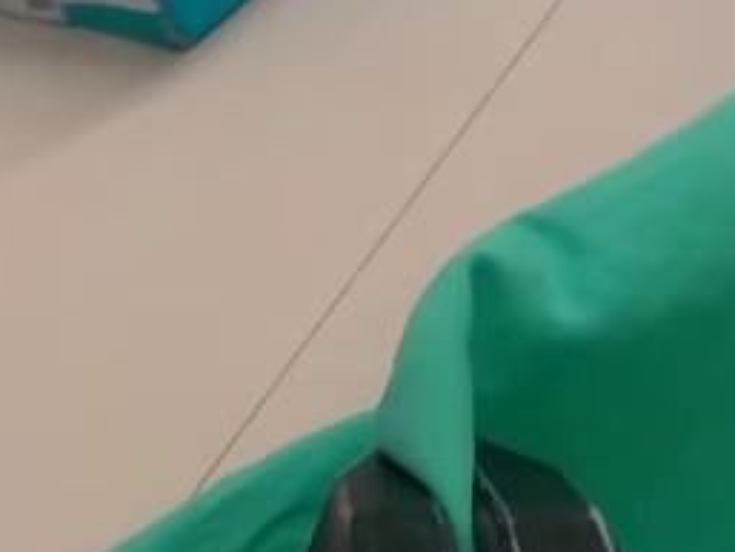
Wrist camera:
Which is further into the scene, the surface at [547, 253] or the surface at [473, 164]?
Answer:
The surface at [473, 164]
Range to the surface at [510, 276]?
Answer:
10 centimetres
the depth at the surface at [438, 516]?
Answer:
7 centimetres
